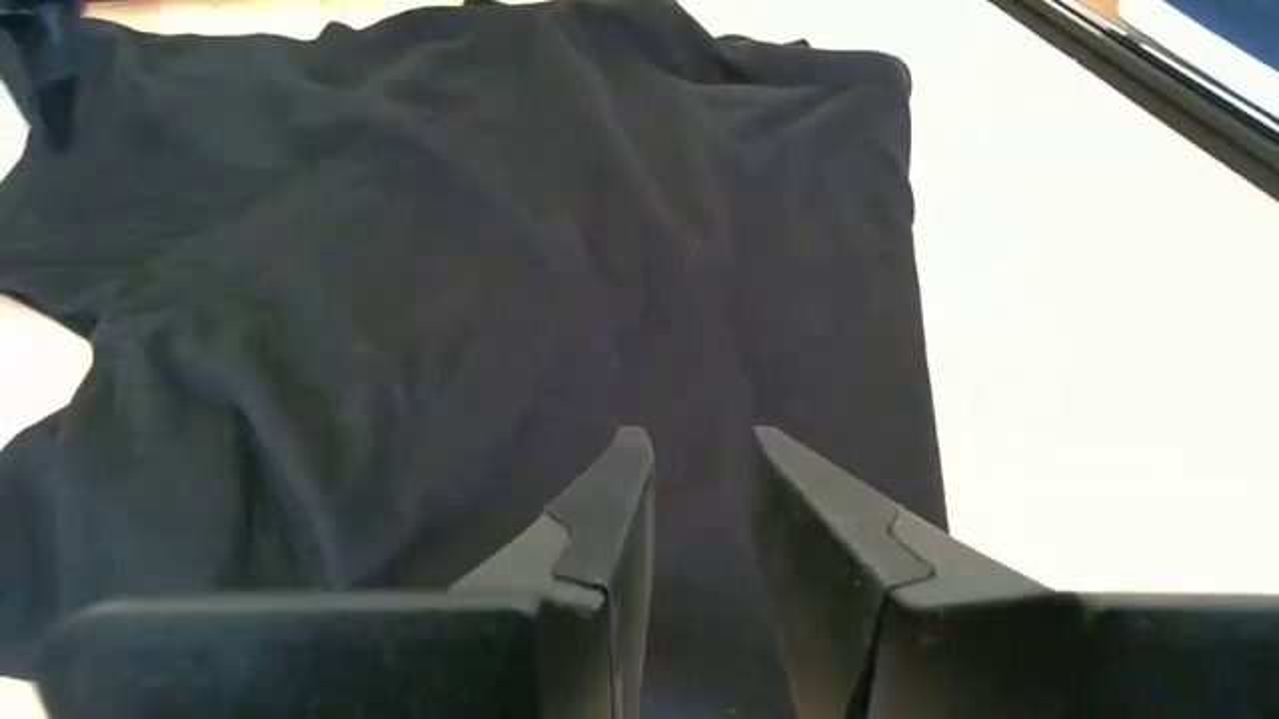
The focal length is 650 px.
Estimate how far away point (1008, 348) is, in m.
0.28
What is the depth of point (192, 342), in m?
0.24
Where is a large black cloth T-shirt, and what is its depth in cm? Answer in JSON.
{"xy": [446, 238], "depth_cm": 28.8}
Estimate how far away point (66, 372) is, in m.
0.24
